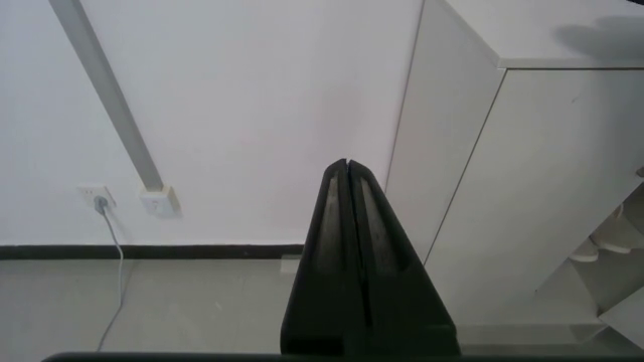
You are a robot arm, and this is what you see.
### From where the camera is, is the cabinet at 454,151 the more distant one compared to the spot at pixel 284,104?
No

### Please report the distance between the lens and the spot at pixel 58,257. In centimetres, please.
I'd estimate 96.6 centimetres.

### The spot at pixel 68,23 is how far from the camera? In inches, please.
Maybe 20.3 inches.

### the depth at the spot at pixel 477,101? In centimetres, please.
About 33.6 centimetres.

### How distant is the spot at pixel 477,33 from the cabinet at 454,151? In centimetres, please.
My estimate is 12.8 centimetres.

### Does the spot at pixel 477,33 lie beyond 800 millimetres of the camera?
No

